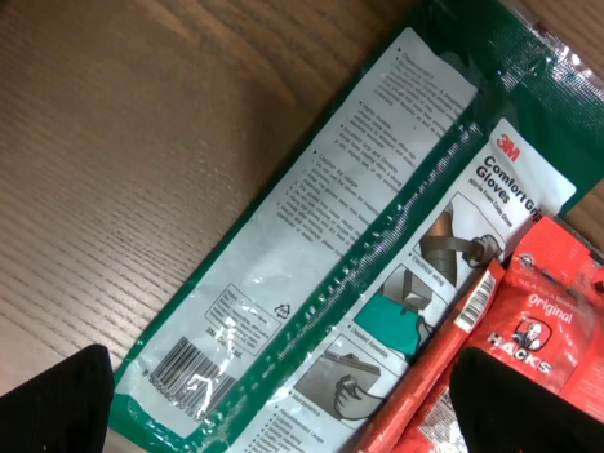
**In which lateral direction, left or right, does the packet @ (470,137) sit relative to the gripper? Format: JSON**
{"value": "right"}

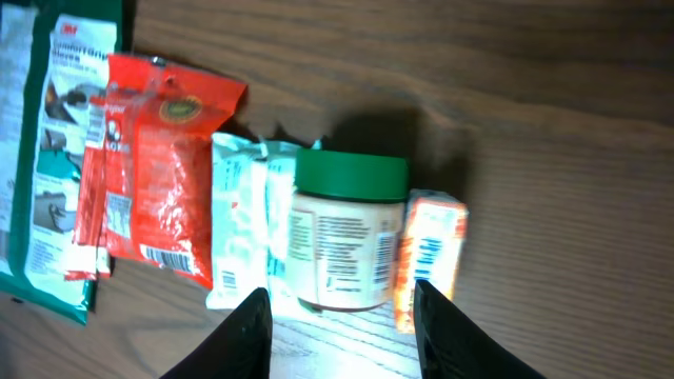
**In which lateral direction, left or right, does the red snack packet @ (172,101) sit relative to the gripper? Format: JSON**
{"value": "left"}

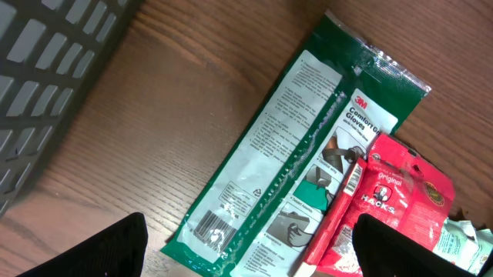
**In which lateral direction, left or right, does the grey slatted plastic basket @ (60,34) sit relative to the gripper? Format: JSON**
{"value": "left"}

